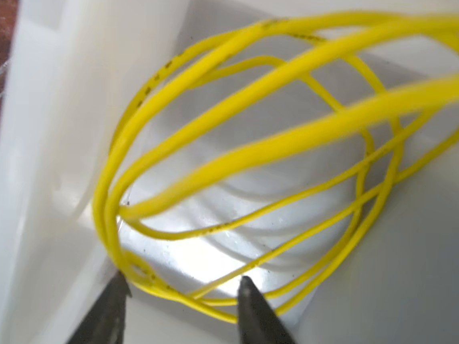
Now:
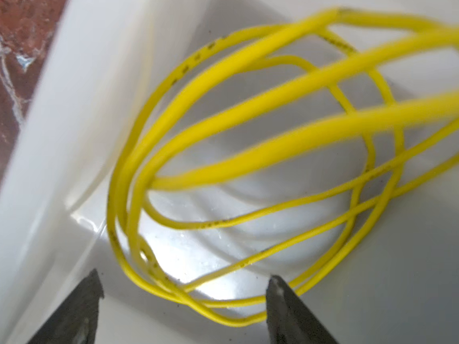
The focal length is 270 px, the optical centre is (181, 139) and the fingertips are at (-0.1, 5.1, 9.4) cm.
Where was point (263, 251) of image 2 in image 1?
[275, 248]
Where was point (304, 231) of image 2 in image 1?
[315, 223]
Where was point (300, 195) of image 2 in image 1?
[302, 187]
